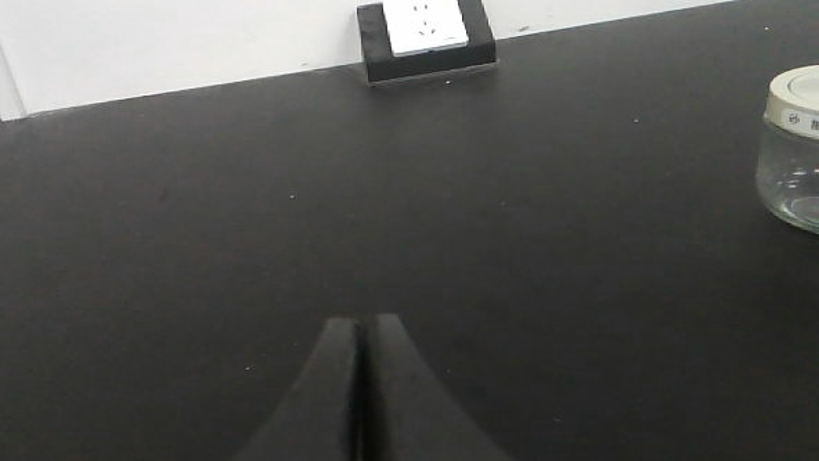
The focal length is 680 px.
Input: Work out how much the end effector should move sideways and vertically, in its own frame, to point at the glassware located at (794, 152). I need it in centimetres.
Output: right 24.3 / down 5.0
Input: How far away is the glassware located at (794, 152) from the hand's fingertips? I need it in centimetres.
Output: 35.6
